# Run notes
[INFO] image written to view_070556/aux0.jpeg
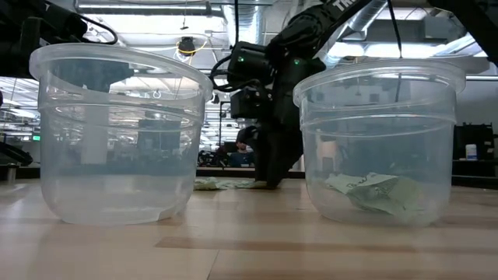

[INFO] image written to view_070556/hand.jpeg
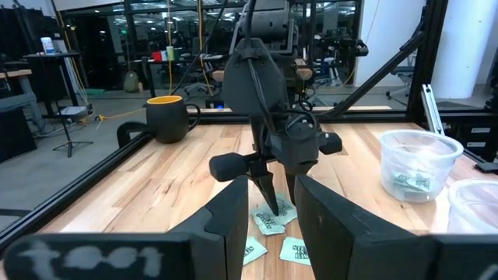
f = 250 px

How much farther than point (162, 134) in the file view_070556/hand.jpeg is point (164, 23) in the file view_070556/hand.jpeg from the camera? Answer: 3370 mm
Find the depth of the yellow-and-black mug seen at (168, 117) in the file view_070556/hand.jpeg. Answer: 611 mm
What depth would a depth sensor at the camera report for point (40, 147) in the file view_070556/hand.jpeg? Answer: 2832 mm
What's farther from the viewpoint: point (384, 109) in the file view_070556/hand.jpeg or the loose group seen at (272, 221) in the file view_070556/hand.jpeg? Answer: Point (384, 109) in the file view_070556/hand.jpeg
